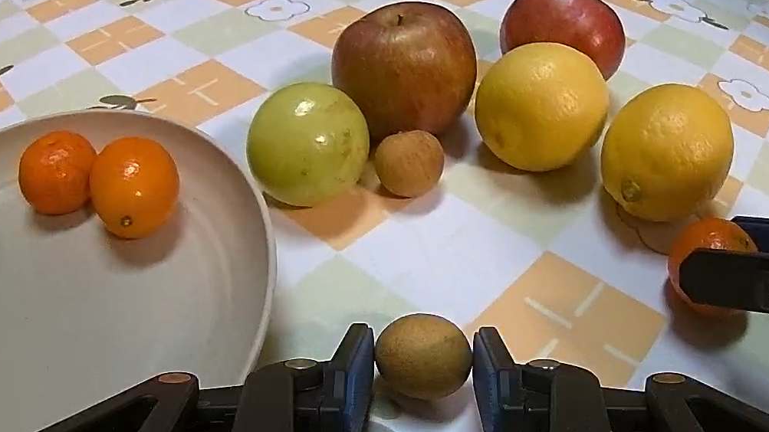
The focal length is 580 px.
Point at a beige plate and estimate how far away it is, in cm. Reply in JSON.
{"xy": [57, 316], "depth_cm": 17.4}
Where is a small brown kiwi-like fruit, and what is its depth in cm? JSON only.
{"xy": [424, 358], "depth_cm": 15.0}
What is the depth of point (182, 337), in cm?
17.4
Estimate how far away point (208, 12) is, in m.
0.367
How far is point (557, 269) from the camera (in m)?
0.214
